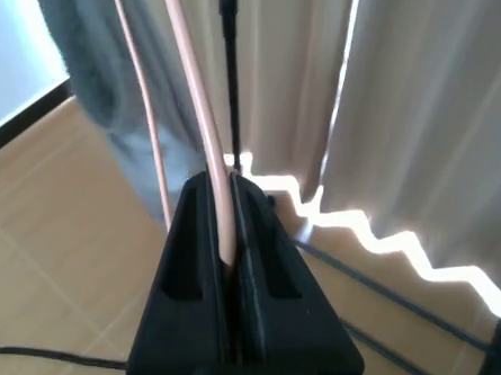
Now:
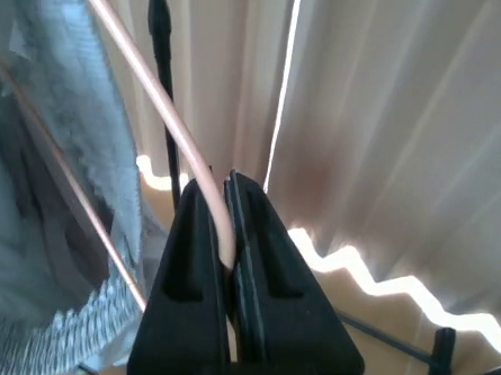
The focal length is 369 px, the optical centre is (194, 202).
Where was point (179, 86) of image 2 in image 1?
[243, 70]
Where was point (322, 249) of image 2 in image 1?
[379, 231]
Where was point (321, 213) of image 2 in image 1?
[377, 196]
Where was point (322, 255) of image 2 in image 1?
[378, 236]
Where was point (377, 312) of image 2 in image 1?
[434, 297]
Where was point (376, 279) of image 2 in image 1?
[434, 266]
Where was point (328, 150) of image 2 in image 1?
[385, 130]
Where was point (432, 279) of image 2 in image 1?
[495, 271]
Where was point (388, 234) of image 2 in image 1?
[449, 219]
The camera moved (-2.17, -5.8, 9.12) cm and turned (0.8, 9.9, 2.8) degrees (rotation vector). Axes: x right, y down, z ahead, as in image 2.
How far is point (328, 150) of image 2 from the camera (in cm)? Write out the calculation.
In image 1: (385, 130)
Lens distortion: small
Without the rotation = (385, 130) rotated by (-0.8, -9.9, -2.8) degrees = (307, 133)
Parallax in x = 307 - 328 = -21 px
Pixels from centre = 307 - 194 = 113 px
Depth = (focal length * move right - pixels from centre * move ahead) / parallax = (369 * (-2.17) - 113 * 9.12) / (-21) = (-800.73 - 1030.56) / (-21) = -1831.29 / (-21) = 87.2 cm
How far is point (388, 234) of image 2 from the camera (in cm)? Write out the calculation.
In image 1: (449, 219)
Lens distortion: small
Without the rotation = (449, 219) rotated by (-0.8, -9.9, -2.8) degrees = (365, 212)
Parallax in x = 365 - 388 = -23 px
Pixels from centre = 365 - 194 = 171 px
Depth = (focal length * move right - pixels from centre * move ahead) / parallax = (369 * (-2.17) - 171 * 9.12) / (-23) = (-800.73 - 1559.52) / (-23) = -2360.25 / (-23) = 102.6 cm
